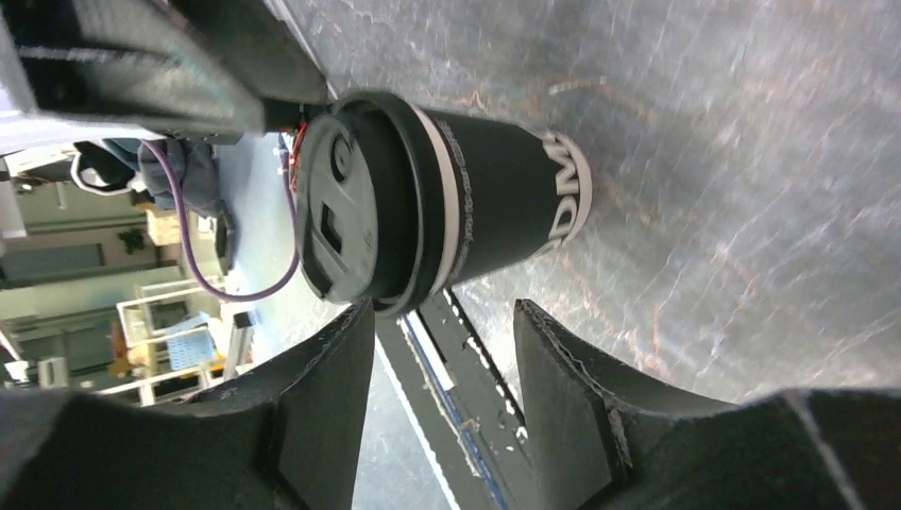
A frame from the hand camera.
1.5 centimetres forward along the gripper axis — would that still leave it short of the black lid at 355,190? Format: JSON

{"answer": true}

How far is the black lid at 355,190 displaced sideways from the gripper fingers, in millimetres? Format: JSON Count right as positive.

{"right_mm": -30}

